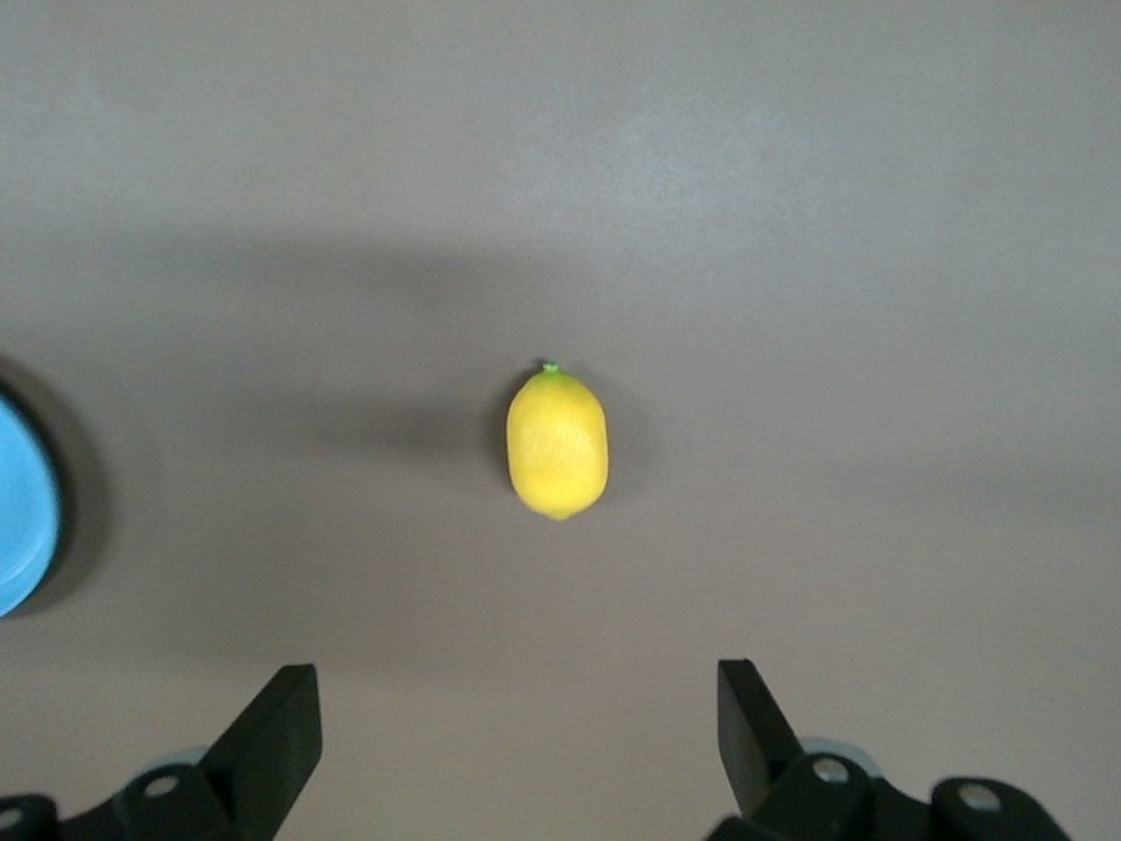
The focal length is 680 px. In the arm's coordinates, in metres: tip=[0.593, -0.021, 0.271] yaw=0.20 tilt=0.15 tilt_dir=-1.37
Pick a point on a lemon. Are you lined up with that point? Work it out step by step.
Lemon: pixel (554, 421)
Where the gripper would land: (540, 423)
Error right in the image ≈ 0.007 m
Error up in the image ≈ 0.002 m
Image right, in the arm's axes = (cos(yaw), sin(yaw)) = (cos(0.20), sin(0.20)) = (0.980, 0.199)
Image up, in the arm's axes = (-sin(yaw), cos(yaw)) = (-0.199, 0.980)
Move = error right · image right + error up · image up = 0.007 · (0.980, 0.199) + 0.002 · (-0.199, 0.980) = (0.006, 0.003) m
Goal = tip + move = (0.593, -0.021) + (0.006, 0.003) = (0.599, -0.018) m
Length of the move = √(0.006² + 0.003²) = 0.007 m
Lined up (within 0.02 m)? 0.007 < 0.02, so yes
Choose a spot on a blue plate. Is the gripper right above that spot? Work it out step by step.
Blue plate: pixel (28, 482)
Where the gripper would land: (540, 423)
Error right in the image ≈ -0.332 m
Error up in the image ≈ -0.047 m
Image right, in the arm's axes = (cos(yaw), sin(yaw)) = (cos(0.20), sin(0.20)) = (0.980, 0.199)
Image up, in the arm's axes = (-sin(yaw), cos(yaw)) = (-0.199, 0.980)
Move = error right · image right + error up · image up = -0.332 · (0.980, 0.199) + (-0.047) · (-0.199, 0.980) = (-0.316, -0.112) m
Goal = tip + move = (0.593, -0.021) + (-0.316, -0.112) = (0.277, -0.133) m
Length of the move = √((-0.316)² + (-0.112)²) = 0.335 m
Lined up (within 0.02 m)? 0.335 ≥ 0.02, so no
